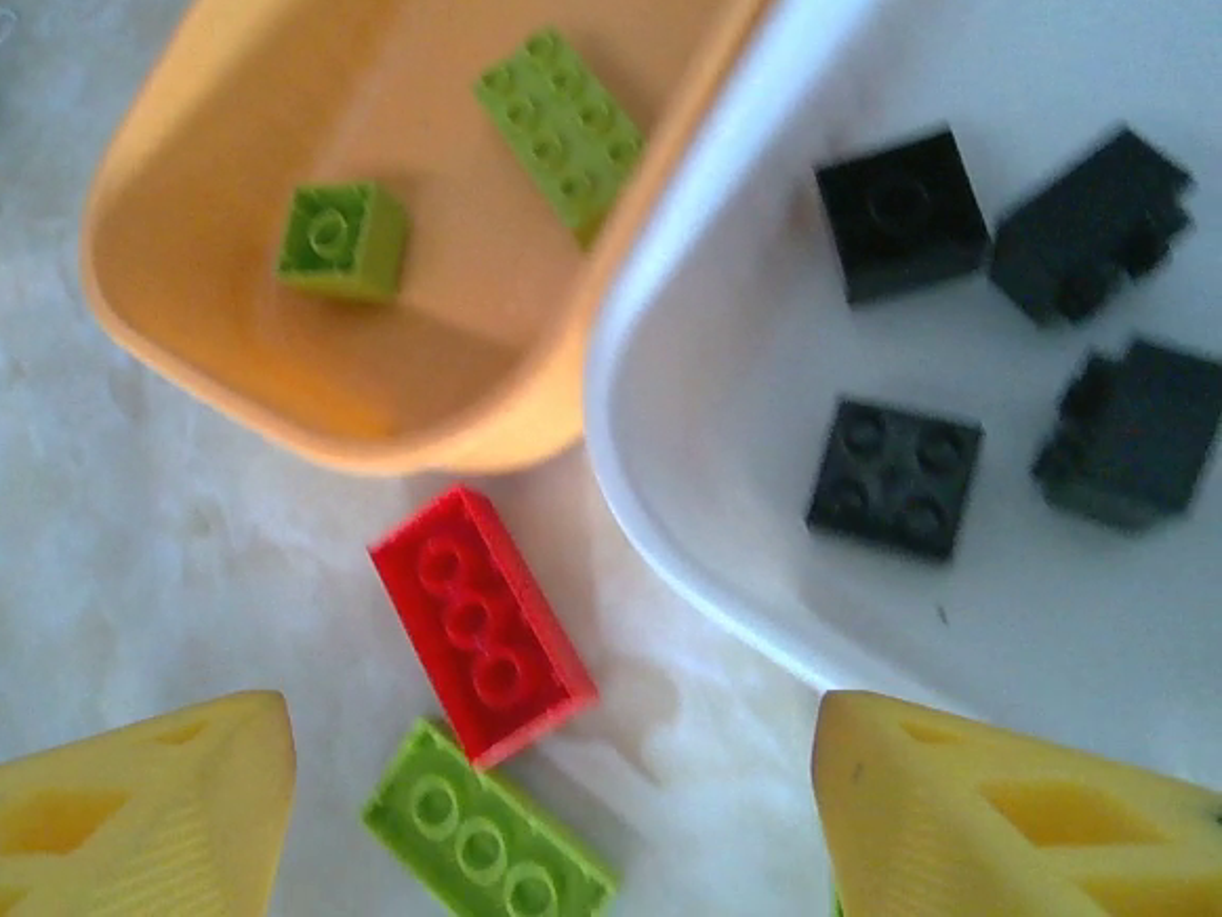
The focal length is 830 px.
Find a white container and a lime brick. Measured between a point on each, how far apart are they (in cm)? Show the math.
White container: pixel (1050, 28), depth ~ 21.2 cm
Lime brick: pixel (571, 133), depth ~ 23.5 cm
Gap across the image ~ 12.6 cm
Depth gap = 23.5 - 21.2 = 2.3 cm
Distance = sqrt(gap across the image**2 + depth gap**2) = sqrt(12.6**2 + 2.3**2) = 12.8 cm
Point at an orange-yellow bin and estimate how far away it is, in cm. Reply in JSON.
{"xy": [331, 49], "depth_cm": 27.7}
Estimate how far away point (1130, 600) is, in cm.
17.6
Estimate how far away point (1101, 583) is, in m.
0.18
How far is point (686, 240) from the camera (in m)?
0.18
